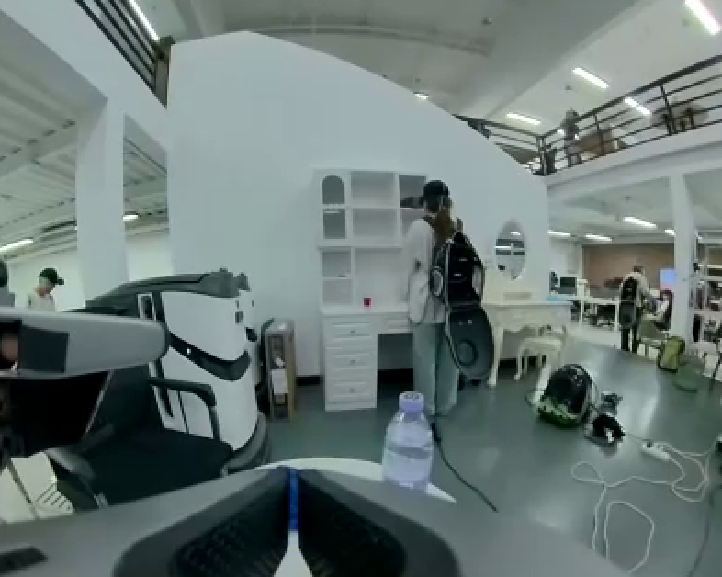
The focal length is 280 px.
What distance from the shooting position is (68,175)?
2012 mm

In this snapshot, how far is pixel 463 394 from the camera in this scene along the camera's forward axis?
2253 millimetres

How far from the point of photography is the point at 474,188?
107.50 inches

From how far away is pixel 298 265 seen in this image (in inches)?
92.90

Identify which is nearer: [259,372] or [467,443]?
[467,443]

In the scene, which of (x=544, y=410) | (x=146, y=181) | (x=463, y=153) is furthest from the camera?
(x=146, y=181)

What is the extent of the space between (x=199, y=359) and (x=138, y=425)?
1.269 ft

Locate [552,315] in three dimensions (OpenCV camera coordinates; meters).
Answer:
(1.871, 0.201, 2.551)

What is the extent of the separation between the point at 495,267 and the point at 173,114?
3443mm

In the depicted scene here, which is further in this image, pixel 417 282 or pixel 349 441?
pixel 417 282

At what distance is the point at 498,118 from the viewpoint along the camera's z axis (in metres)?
5.852

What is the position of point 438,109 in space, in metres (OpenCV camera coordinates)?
(0.826, -1.792, 2.648)

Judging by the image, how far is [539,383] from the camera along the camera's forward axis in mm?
2470

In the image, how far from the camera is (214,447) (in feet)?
2.556

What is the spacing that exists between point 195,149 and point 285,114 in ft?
2.849

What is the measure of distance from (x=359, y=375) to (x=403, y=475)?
5.502 ft

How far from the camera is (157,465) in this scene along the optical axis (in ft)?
2.024
